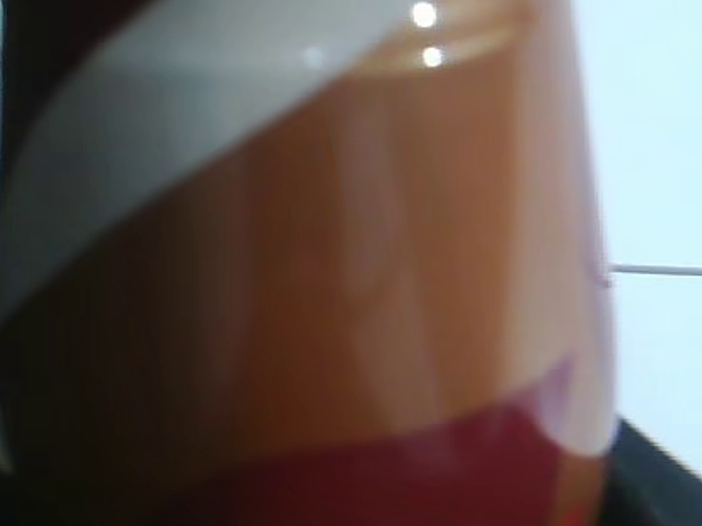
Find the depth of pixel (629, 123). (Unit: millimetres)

Approx. 262 mm

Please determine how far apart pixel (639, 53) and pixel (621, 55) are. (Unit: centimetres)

Approx. 0.6 cm

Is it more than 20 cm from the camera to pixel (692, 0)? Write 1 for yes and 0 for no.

1

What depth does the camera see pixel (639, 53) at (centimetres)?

Approx. 25.7 cm

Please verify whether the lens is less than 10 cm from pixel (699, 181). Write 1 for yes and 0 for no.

0

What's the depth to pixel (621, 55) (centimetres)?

Approx. 25.7 cm

